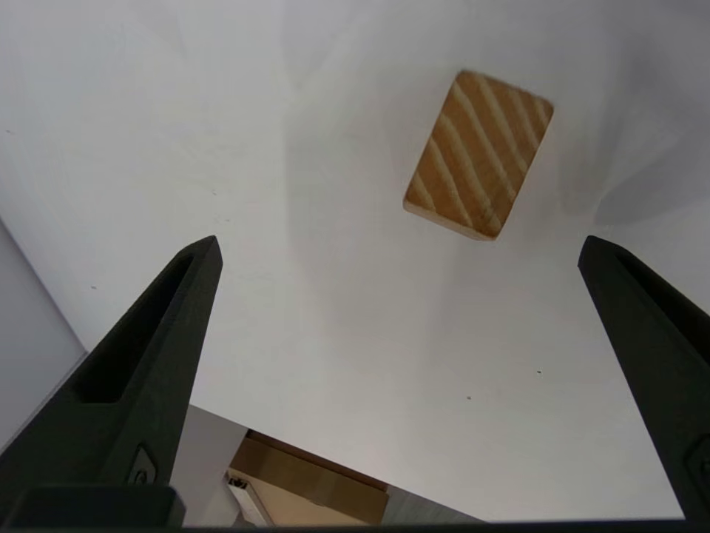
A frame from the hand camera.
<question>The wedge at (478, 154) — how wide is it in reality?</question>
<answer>2.5 centimeters</answer>
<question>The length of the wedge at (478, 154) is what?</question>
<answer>3.7 centimeters</answer>
